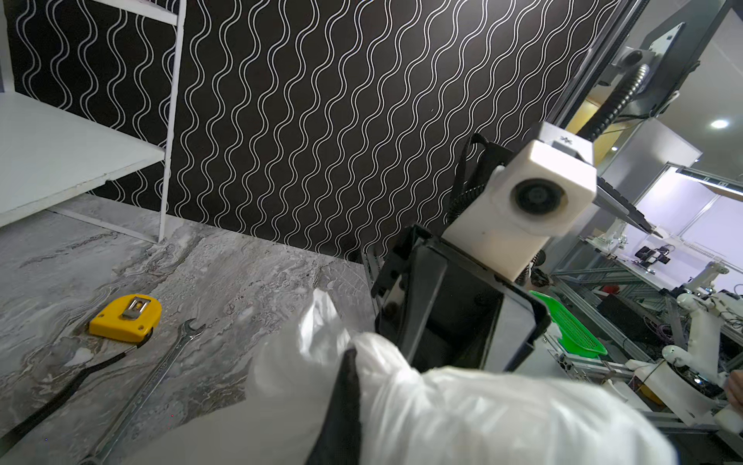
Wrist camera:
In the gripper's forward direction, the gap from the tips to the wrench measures 115 mm.
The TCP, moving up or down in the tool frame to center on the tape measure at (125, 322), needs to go 159 mm down.
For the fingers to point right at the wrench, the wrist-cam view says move down.
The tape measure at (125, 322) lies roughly 368 mm from the fingertips.
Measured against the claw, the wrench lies left.
